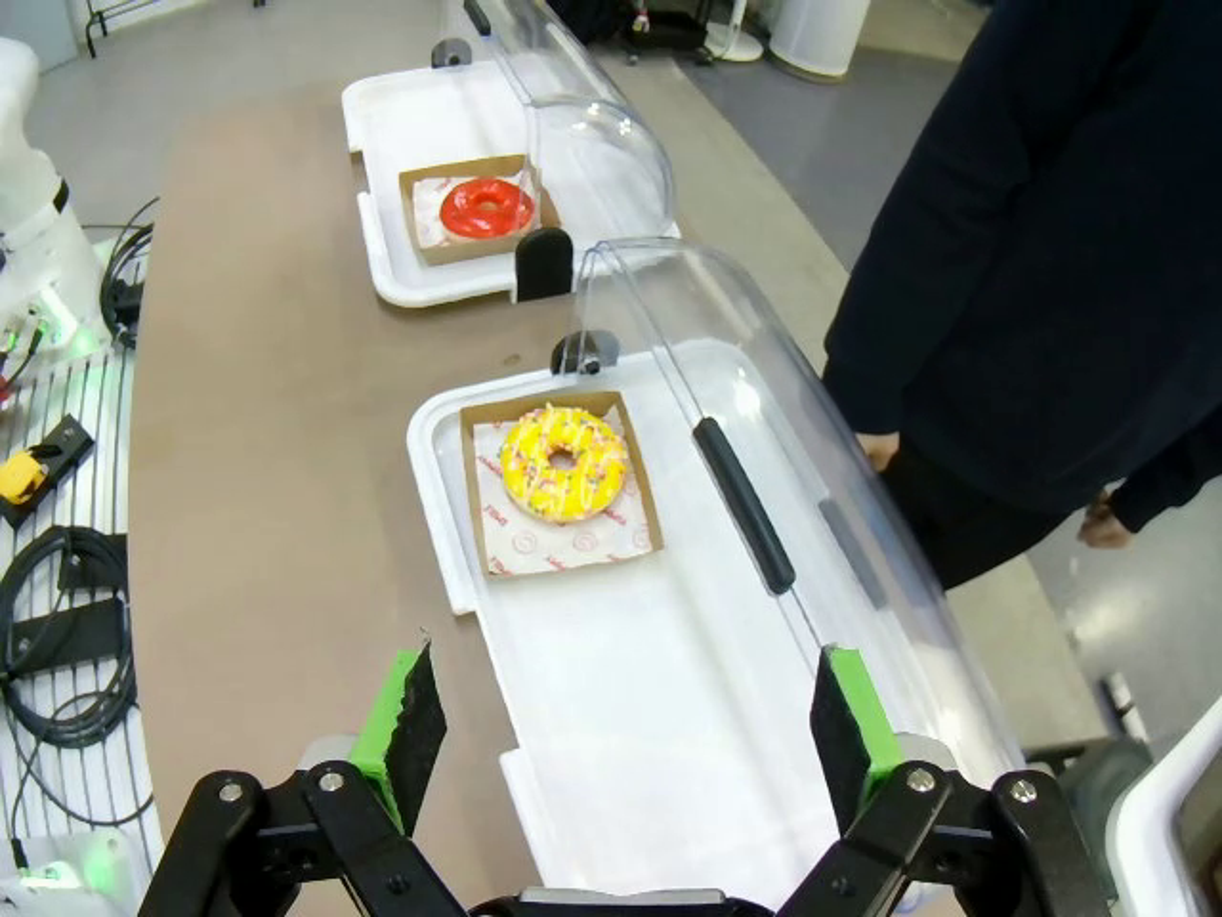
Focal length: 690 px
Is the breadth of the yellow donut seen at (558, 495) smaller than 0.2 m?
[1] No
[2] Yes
2
